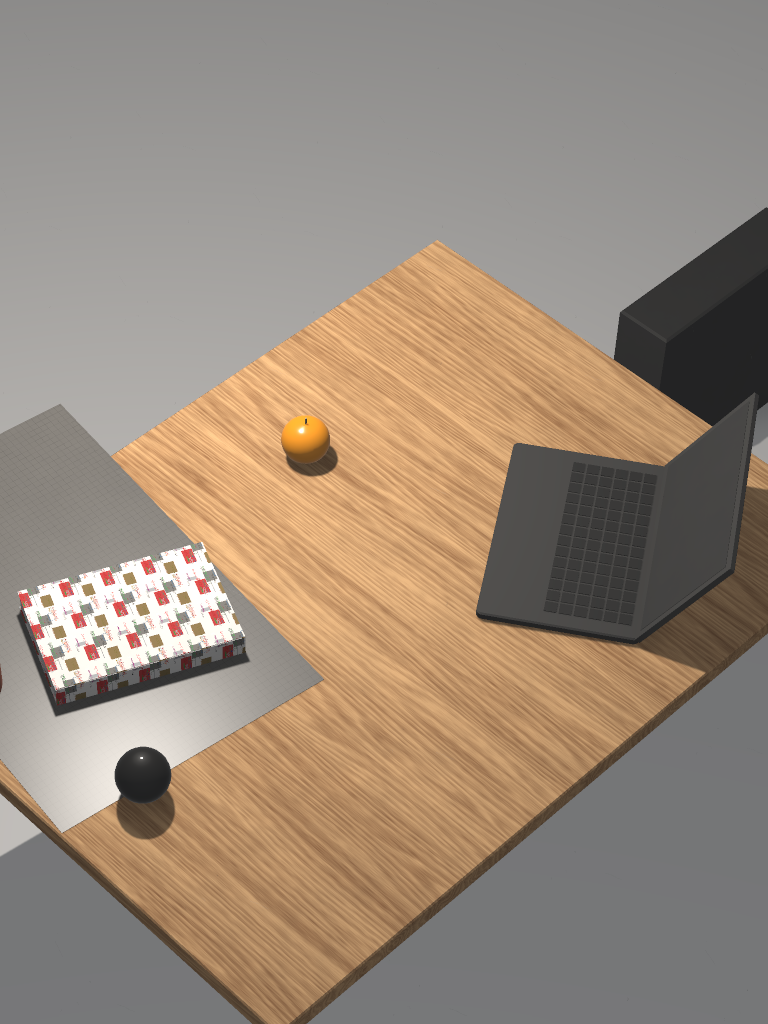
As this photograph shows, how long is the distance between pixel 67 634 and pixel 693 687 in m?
0.78

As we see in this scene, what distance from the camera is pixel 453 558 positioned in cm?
333.4

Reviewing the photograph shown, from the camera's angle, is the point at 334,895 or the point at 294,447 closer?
the point at 334,895

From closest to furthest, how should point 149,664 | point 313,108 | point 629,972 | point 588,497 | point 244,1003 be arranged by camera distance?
point 244,1003
point 149,664
point 588,497
point 629,972
point 313,108

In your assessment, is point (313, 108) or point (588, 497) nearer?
point (588, 497)

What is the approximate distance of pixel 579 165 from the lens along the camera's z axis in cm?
521.6

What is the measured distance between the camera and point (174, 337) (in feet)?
15.91

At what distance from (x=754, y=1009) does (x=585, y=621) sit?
949 mm

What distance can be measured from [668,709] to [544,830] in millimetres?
972

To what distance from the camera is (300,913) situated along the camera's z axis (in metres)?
2.96

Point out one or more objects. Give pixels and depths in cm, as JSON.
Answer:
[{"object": "book", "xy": [130, 623], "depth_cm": 320.5}]

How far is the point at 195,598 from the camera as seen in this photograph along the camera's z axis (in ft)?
10.62

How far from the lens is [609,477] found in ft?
11.22

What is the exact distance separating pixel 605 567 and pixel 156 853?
2.311 ft

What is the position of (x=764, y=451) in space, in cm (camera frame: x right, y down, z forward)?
(68.9, -11.0, 469.5)

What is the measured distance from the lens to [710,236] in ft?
16.68

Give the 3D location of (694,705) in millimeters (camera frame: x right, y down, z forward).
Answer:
(515, 321, 4298)

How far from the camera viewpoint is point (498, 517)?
11.048ft
